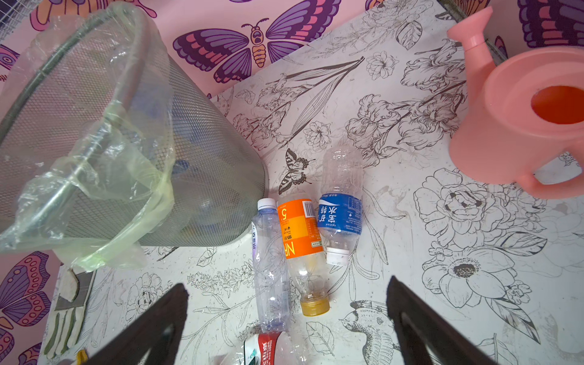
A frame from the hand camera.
Told to pick the object farther left in the photo, which should the robot choose: the blue-label bottle near [339, 214] or the pink watering can near [511, 126]?
Answer:
the blue-label bottle
Which is horizontally closer to the image's right edge, the blue-label bottle near [339, 214] or the pink watering can near [511, 126]?
Answer:
the pink watering can
If the two objects were actually the same size, which would look bigger in the image, the orange-label bottle near [299, 227] or the pink watering can near [511, 126]?
Answer:
the pink watering can
Is the claim 'the orange-label bottle near [299, 227] is nearer the camera than the pink watering can near [511, 126]' false?
Answer:
yes
